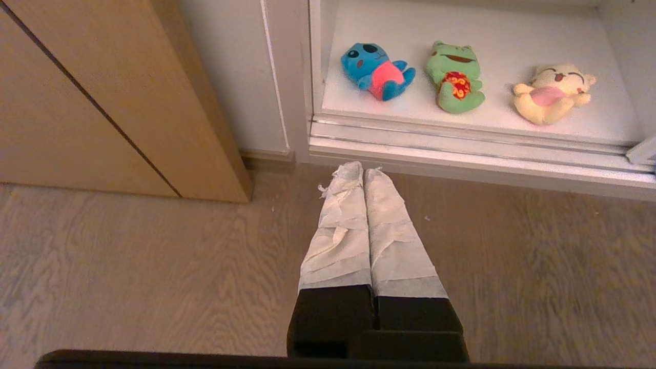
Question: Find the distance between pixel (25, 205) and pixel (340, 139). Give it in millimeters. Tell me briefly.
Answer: The distance of pixel (25, 205) from pixel (340, 139) is about 765mm.

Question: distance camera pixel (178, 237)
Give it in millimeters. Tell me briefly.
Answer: Pixel (178, 237) lies at roughly 764mm from the camera.

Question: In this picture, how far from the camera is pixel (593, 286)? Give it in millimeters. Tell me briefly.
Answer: Pixel (593, 286) is at a depth of 733mm.

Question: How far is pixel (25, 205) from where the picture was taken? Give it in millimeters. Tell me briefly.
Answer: From the lens, pixel (25, 205) is about 785mm away.

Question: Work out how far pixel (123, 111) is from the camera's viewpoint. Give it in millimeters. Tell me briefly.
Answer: By my estimate, pixel (123, 111) is 477mm from the camera.

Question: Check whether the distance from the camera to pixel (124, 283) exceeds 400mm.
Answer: yes

